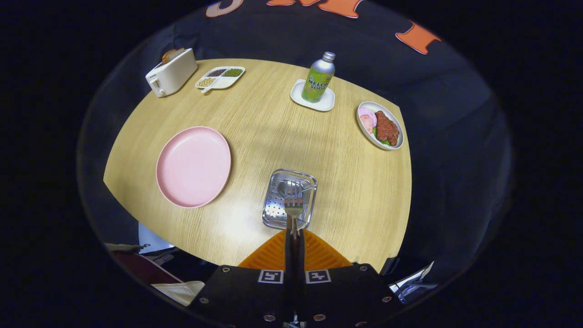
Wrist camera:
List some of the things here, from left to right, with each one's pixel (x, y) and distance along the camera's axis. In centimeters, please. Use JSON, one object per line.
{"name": "pink round plate", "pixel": [193, 167], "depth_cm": 29.2}
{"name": "white divided tray", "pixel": [221, 82], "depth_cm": 35.8}
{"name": "green soda bottle", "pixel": [321, 72], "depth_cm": 27.5}
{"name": "brown fried meat", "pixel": [386, 130], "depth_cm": 39.2}

